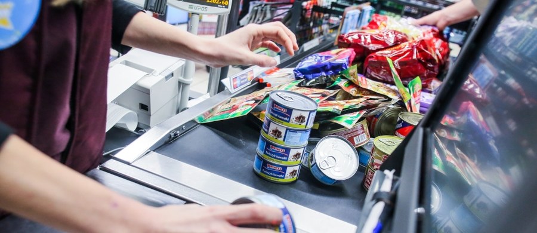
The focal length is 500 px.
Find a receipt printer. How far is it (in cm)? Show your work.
Pixel: (151, 86)
Edge pixels: (150, 52), (152, 126)
Size in the image = √((152 − 150)² + (126 − 52)²) = 74 px
Real size ≈ 15.8 cm
Distance from the camera = focal length × real size ÷ size in the image = 500 × 15.8 ÷ 74 = 106.8 cm
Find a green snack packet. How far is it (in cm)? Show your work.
Pixel: (400, 85)
Edge pixels: (387, 57), (411, 110)
Size in the image = √((411 − 387)² + (110 − 57)²) = 58 px
Real size ≈ 11.6 cm
Distance from the camera = focal length × real size ÷ size in the image = 500 × 11.6 ÷ 58 = 100.0 cm
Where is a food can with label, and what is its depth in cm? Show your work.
Pixel: (346, 133)
Edge pixels: (318, 128), (369, 135)
Size in the image = √((369 − 318)² + (135 − 128)²) = 51 px
Real size ≈ 8.9 cm
Distance from the camera = focal length × real size ÷ size in the image = 500 × 8.9 ÷ 51 = 87.3 cm
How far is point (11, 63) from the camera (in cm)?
55.0
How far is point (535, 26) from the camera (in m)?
0.521
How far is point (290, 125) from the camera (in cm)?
71.3
